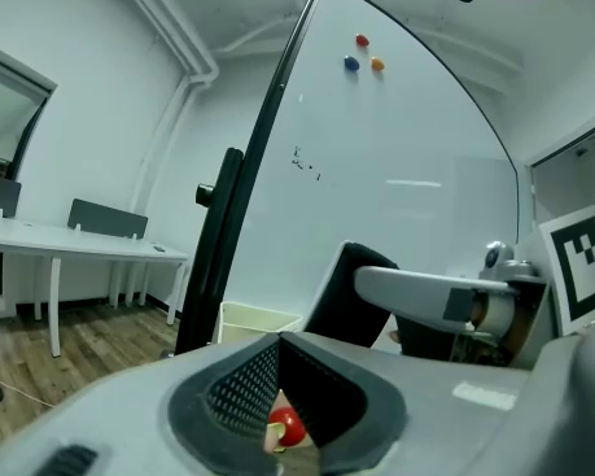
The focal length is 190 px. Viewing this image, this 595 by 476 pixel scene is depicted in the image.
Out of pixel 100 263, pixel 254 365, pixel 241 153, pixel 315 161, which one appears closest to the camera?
pixel 254 365

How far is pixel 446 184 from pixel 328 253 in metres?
0.31

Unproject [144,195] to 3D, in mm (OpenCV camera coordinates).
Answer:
(-1672, -491, 1752)

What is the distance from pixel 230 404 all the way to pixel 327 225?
0.709 feet

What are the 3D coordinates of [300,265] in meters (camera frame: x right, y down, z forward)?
(0.003, 0.033, 0.237)

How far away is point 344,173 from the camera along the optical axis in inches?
10.15

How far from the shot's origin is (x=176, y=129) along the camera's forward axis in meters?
1.89

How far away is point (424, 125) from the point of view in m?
0.33

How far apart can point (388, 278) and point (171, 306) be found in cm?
227.9

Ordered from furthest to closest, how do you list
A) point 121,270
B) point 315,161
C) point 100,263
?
point 121,270, point 100,263, point 315,161

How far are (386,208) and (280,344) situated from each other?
0.26m

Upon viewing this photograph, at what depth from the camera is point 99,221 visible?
3.920ft

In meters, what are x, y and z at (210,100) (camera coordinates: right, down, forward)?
(-1.010, -1.698, 1.960)

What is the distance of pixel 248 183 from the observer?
0.686 feet

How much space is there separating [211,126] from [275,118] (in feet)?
7.36

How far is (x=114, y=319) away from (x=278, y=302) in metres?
2.04

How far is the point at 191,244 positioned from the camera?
1.85 metres

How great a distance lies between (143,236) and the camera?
176.7 cm

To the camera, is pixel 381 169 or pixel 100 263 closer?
pixel 381 169

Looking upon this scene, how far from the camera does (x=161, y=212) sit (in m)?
1.88

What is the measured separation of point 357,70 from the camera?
0.894 ft

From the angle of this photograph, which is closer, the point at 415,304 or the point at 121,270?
the point at 415,304

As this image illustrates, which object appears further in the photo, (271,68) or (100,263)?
(271,68)
